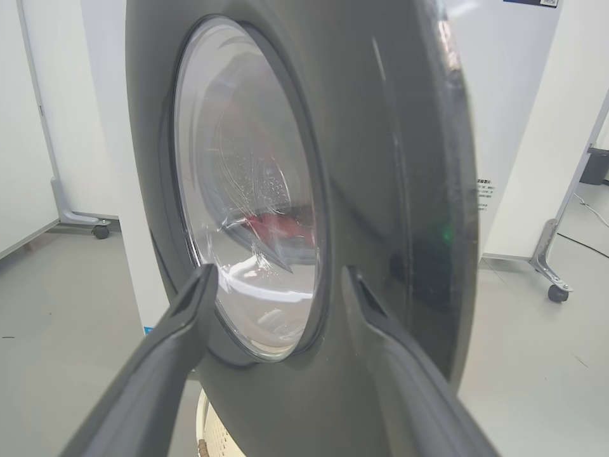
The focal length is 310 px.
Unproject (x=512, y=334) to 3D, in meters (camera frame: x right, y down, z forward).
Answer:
(0.595, 0.307, 0.896)

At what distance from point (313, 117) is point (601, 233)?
2367 millimetres

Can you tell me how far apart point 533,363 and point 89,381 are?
3.504 feet

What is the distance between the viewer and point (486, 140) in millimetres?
434

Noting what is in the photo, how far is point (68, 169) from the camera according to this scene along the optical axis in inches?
43.95

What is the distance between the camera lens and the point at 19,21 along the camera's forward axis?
0.894 meters

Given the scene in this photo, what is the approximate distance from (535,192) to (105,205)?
1.579 m

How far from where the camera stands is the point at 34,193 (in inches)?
39.69

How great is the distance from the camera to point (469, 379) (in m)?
0.721

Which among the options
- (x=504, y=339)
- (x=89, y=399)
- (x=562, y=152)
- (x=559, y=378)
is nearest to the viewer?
(x=89, y=399)

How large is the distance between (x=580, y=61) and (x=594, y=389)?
2.903ft

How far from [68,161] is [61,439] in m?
0.993

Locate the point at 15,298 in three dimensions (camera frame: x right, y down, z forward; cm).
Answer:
(-85.3, 20.3, 82.6)

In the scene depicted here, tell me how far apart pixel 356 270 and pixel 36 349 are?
0.902 metres

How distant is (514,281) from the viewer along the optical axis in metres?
1.204

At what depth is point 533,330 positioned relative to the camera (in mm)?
929

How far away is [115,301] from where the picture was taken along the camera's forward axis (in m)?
0.863

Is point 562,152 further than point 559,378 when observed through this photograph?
Yes

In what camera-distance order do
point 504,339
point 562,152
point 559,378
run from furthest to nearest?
point 562,152
point 504,339
point 559,378

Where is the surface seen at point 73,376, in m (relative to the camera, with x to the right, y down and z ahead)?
(-0.503, 0.322, 0.615)

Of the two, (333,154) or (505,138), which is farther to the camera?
(505,138)

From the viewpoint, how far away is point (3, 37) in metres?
0.843
